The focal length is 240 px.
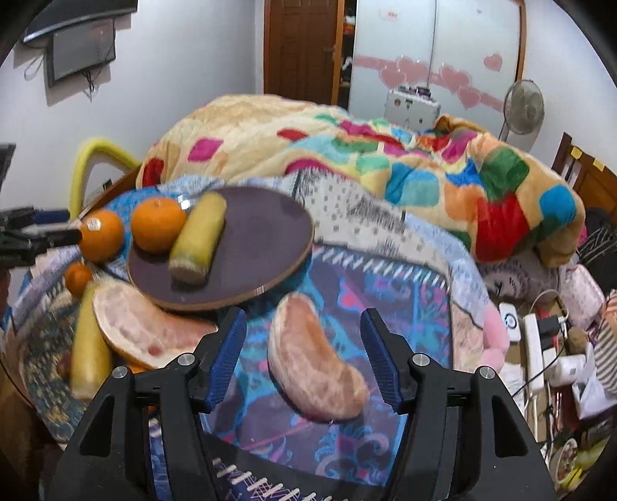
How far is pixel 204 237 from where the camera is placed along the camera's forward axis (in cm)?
19.7

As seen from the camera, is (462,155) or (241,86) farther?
(241,86)

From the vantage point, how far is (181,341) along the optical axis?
14.2 cm

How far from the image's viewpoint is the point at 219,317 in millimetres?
176

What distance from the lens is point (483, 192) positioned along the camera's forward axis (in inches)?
16.38

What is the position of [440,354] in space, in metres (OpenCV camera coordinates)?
(0.108, 0.078, 0.152)

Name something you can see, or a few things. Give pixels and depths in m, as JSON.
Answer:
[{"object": "pink pomelo segment", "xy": [312, 370], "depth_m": 0.132}, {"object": "plate", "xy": [270, 231], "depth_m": 0.244}]

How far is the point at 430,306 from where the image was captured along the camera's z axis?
185 mm

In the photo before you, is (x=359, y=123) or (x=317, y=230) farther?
(x=359, y=123)

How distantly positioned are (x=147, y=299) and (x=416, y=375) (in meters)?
0.183

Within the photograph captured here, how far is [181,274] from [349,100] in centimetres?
199.2

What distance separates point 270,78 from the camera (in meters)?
2.114

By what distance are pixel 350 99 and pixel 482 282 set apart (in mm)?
1805

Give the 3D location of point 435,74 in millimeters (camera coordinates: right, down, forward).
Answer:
(1030, -1391, 1207)

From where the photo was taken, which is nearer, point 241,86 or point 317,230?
point 317,230

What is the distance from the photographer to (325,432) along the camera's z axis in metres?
0.117

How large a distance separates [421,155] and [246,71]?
2.359m

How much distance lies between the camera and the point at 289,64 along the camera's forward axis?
195.2 centimetres
